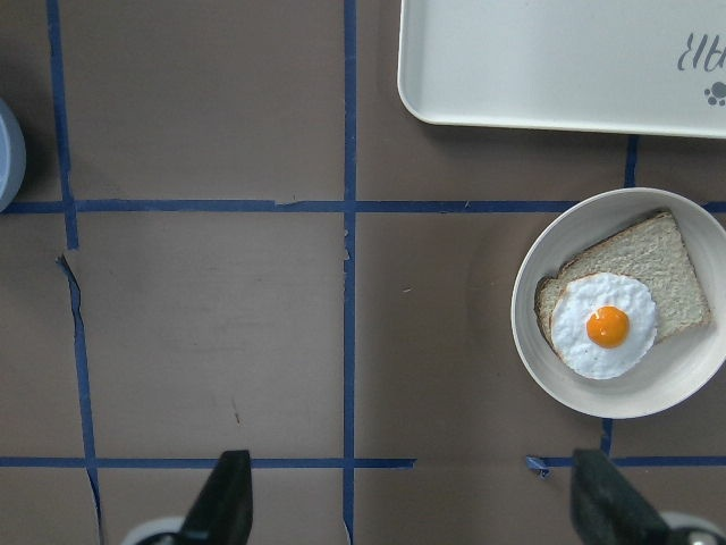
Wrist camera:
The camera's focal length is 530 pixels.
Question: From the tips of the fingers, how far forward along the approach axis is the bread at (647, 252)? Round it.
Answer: 29 centimeters more.

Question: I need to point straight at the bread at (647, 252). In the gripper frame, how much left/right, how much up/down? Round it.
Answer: It's 22 centimeters to the right and 4 centimeters up in the gripper's frame.

